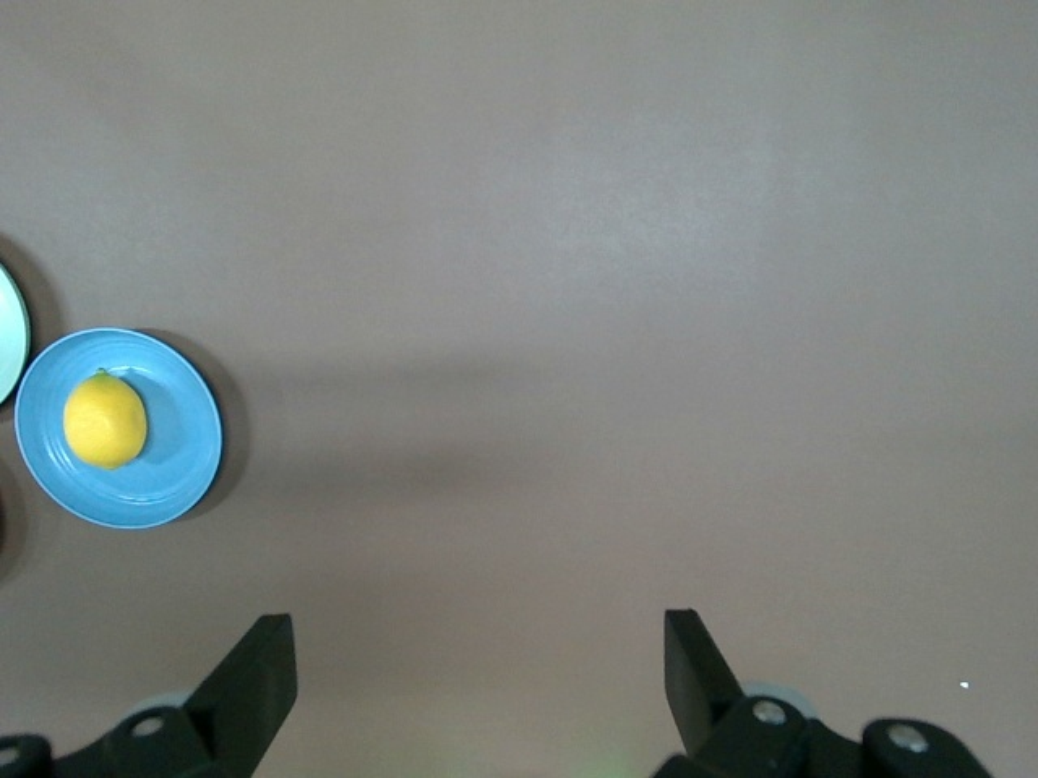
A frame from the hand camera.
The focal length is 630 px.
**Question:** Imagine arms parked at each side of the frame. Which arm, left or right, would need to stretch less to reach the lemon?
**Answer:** left

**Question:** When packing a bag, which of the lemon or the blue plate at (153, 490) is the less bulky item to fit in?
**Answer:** the lemon

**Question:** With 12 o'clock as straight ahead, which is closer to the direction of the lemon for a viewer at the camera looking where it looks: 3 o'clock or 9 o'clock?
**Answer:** 9 o'clock

